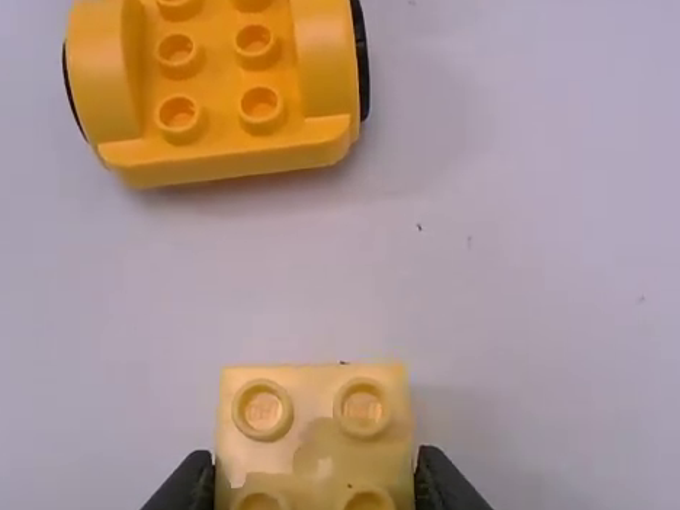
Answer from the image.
In the plane at right angles to the fingers, the tool must move to align with the small yellow block @ (313, 427) by 0 centimetres to the left and 1 centimetre up.
The small yellow block @ (313, 427) sits 9 centimetres from the camera.
